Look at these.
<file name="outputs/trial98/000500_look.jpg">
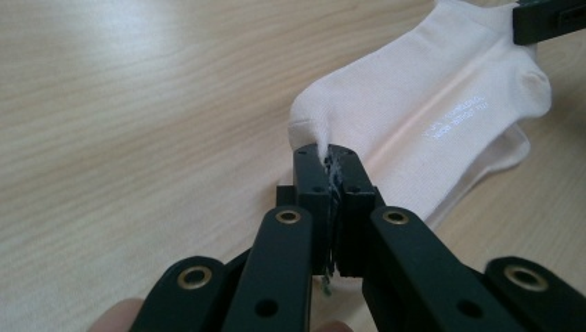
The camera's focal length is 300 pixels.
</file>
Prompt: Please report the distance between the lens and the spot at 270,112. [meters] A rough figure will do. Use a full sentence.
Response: From the viewpoint of this photo, the spot at 270,112 is 0.17 meters away.

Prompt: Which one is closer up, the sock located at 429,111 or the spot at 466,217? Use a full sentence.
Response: Of the sock located at 429,111 and the spot at 466,217, the shallower in depth is the sock located at 429,111.

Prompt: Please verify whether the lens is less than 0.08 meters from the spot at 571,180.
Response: no

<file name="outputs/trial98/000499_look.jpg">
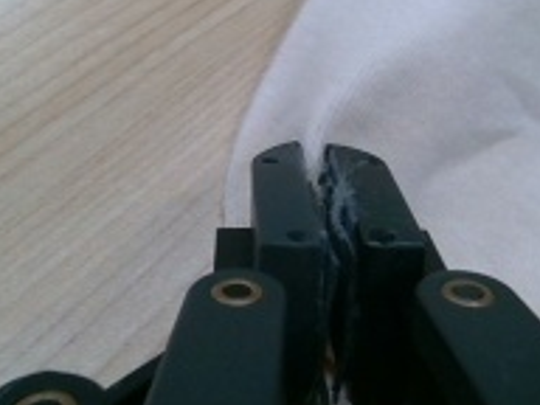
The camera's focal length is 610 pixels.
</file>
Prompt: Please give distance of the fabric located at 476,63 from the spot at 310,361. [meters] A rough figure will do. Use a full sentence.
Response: Taking depth into account, the fabric located at 476,63 and the spot at 310,361 are 0.07 meters apart.

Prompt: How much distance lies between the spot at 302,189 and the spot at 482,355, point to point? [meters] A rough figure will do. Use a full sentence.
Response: The vector from the spot at 302,189 to the spot at 482,355 has a length of 0.04 meters.

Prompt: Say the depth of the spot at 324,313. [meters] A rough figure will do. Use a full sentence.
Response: Looking through the camera, the spot at 324,313 is about 0.08 meters away.

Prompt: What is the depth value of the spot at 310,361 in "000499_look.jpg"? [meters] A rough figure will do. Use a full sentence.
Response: The spot at 310,361 in "000499_look.jpg" sits 0.08 meters from the camera.

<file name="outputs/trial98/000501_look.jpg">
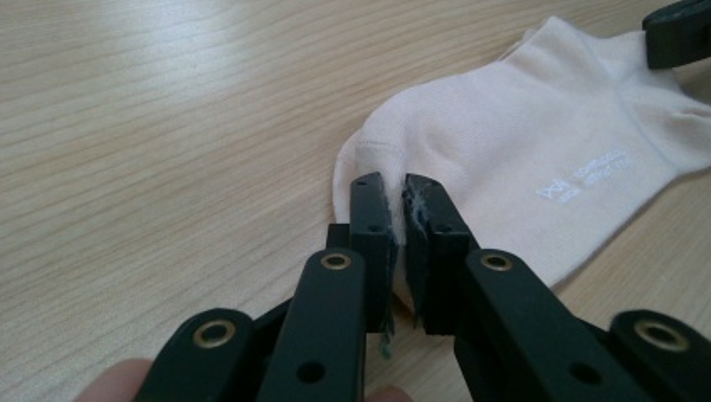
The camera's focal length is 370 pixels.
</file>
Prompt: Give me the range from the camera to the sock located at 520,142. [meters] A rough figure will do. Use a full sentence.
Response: The z-distance from the camera to the sock located at 520,142 is 0.13 meters.

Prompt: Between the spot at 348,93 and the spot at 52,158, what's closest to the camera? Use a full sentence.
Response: Depth-wise, of the spot at 348,93 and the spot at 52,158, the nearer is the spot at 52,158.

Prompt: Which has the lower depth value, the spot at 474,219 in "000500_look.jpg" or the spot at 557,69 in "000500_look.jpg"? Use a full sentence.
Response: Looking at the spot at 474,219 in "000500_look.jpg" and the spot at 557,69 in "000500_look.jpg", what sits nearer the lens is the spot at 474,219 in "000500_look.jpg".

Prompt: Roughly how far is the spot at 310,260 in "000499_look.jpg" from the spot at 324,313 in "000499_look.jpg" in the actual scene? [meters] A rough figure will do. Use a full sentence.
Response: The 3D distance between the spot at 310,260 in "000499_look.jpg" and the spot at 324,313 in "000499_look.jpg" comes to 0.01 meters.

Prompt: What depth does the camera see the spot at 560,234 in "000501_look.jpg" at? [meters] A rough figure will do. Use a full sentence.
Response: From the lens, the spot at 560,234 in "000501_look.jpg" is about 0.11 meters away.

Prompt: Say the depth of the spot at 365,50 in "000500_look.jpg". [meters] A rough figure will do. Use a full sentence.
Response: The spot at 365,50 in "000500_look.jpg" sits 0.23 meters from the camera.

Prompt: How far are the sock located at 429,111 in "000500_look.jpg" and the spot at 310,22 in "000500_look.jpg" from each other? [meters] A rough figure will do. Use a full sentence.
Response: The distance from the sock located at 429,111 in "000500_look.jpg" to the spot at 310,22 in "000500_look.jpg" is 0.14 meters.

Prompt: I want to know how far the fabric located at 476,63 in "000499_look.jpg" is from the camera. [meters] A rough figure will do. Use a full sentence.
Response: The fabric located at 476,63 in "000499_look.jpg" appears at a camera distance of 0.12 meters.

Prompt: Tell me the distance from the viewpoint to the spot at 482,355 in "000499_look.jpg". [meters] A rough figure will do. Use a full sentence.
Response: The camera is separated from the spot at 482,355 in "000499_look.jpg" by 0.06 meters.

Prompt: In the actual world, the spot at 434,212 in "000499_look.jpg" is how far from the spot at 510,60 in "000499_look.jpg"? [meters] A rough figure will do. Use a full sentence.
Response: distance from the spot at 434,212 in "000499_look.jpg" to the spot at 510,60 in "000499_look.jpg" is roughly 0.04 meters

